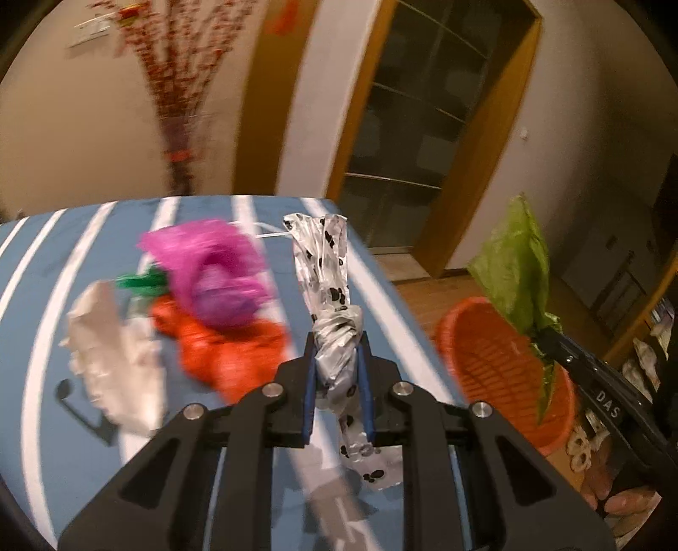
* **d_depth(the basket @ 487,356, the green bag @ 517,267):** 31 centimetres.
* **estimated depth of the pink bag @ 211,271:** 18 centimetres.
* **the orange bag @ 228,352 z distance from camera:** 18 centimetres.
* **the surface at 189,282 z-depth:** 17 centimetres.
* **the surface at 395,472 vs the surface at 276,407 nearer:** The surface at 276,407.
* **closer: the surface at 311,59 or the surface at 160,321:** The surface at 160,321.
* **estimated depth of the surface at 336,436:** 17 centimetres.
